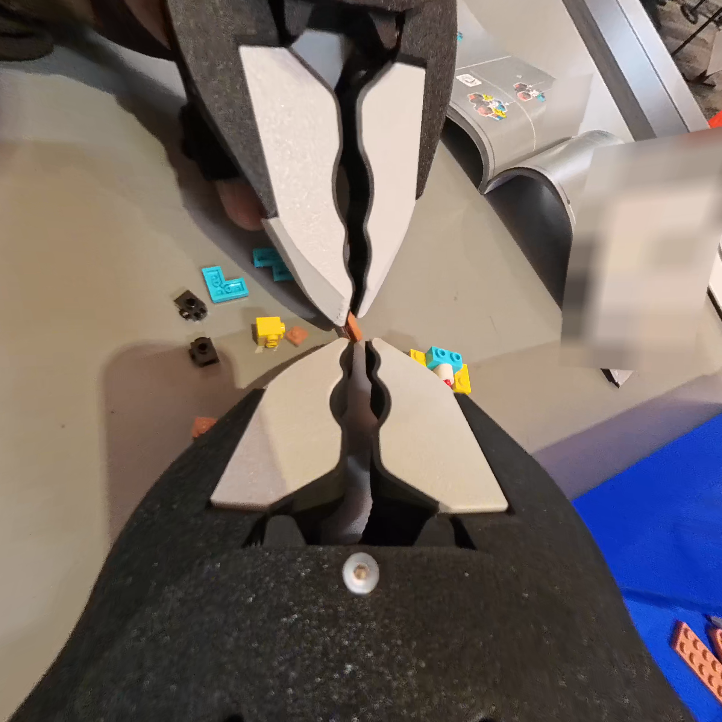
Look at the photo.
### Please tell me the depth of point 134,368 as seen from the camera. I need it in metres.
About 0.123 metres

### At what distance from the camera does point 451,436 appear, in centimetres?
About 8.1 centimetres

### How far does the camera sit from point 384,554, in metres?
About 0.052 metres

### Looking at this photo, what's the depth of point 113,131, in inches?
About 5.7 inches

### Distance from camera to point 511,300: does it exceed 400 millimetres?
No

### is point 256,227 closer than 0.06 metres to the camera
No

